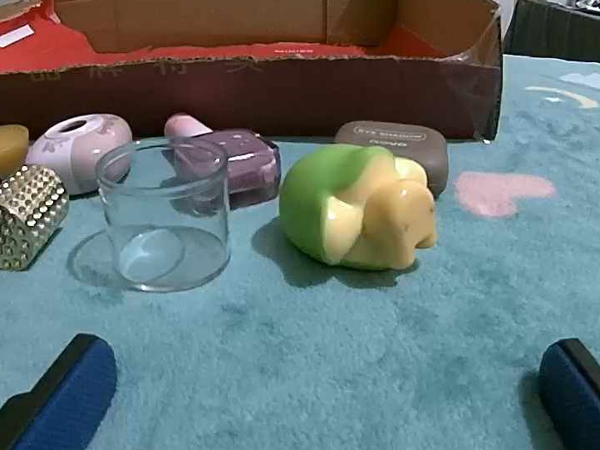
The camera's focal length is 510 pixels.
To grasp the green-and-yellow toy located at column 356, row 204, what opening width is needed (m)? 0.045 meters, roughly.
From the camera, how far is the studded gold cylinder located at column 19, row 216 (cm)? Maybe 13.5 centimeters.
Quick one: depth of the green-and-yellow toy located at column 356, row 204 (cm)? The depth is 14.0 centimeters.
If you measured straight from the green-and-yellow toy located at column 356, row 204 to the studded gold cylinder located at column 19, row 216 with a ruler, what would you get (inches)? Around 4.0 inches, point to point.
